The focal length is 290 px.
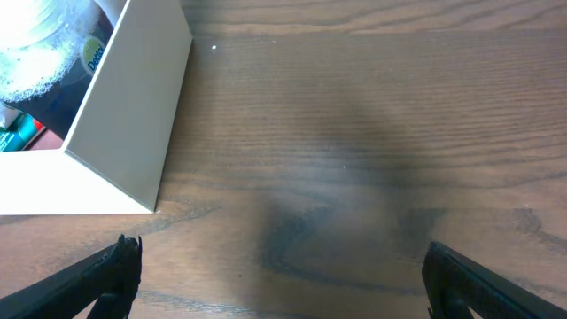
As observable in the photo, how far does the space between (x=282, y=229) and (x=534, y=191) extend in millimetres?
179

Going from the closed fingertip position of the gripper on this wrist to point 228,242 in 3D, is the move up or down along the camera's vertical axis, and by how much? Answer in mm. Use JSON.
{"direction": "down", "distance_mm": 22}

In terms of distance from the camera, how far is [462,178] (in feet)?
0.681

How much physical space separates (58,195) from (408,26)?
32.8cm

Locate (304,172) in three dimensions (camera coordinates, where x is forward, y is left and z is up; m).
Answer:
(0.217, -0.018, -0.011)

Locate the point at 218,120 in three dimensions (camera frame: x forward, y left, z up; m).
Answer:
(0.244, 0.053, 0.032)

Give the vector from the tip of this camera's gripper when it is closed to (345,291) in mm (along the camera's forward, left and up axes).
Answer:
(83, -40, -48)

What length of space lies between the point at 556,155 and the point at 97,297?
0.953ft

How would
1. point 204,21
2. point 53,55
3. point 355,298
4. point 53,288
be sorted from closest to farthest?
point 53,288, point 53,55, point 355,298, point 204,21

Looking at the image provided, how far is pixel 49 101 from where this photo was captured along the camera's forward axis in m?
0.150

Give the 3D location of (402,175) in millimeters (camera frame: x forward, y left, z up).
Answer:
(211, -90, -13)

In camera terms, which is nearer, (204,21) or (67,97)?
(67,97)

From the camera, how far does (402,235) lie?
0.191m

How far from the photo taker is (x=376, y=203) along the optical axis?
20.3 cm

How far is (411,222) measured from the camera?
0.639ft

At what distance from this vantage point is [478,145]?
0.219 metres

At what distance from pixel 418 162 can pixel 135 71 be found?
20.9 centimetres

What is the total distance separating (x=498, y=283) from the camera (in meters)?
0.066

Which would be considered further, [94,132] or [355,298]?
[355,298]

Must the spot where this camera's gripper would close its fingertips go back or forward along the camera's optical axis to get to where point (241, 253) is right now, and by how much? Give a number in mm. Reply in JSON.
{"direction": "forward", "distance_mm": 97}

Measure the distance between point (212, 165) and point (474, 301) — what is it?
187 millimetres

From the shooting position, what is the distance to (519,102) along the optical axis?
236 mm

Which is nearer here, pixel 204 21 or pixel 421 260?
pixel 421 260

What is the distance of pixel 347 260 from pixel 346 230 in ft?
0.063

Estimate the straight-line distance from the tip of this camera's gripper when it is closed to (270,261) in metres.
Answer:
0.099

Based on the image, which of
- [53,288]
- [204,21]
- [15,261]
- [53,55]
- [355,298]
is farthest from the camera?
[204,21]

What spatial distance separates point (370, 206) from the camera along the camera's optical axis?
20.2 centimetres
